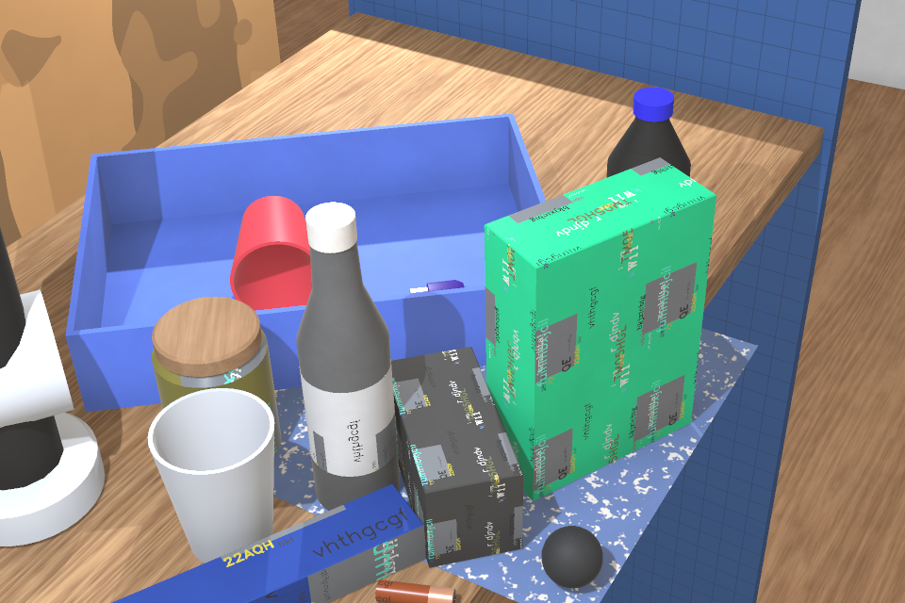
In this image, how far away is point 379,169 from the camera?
1.205 meters

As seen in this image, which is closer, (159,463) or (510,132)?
(159,463)

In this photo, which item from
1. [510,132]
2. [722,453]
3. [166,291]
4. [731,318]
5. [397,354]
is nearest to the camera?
[397,354]

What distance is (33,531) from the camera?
884 millimetres

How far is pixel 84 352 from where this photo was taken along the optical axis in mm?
965

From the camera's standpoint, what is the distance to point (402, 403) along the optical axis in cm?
89.0

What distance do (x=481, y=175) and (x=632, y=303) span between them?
1.303 feet

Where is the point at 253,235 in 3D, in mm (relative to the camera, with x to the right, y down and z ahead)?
(-161, -54, 1055)

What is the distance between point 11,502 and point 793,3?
840mm

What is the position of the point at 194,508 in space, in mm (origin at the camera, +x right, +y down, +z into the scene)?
(-163, 131, 829)

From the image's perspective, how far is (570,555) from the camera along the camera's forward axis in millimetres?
826

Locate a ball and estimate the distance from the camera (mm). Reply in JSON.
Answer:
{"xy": [572, 557], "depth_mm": 826}

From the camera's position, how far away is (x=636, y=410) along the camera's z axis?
3.029 ft

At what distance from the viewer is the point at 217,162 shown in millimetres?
1176

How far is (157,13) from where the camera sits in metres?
1.467

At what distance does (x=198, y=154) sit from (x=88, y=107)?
1.021 feet

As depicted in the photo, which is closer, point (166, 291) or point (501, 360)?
point (501, 360)

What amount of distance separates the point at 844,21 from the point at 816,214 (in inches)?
8.56
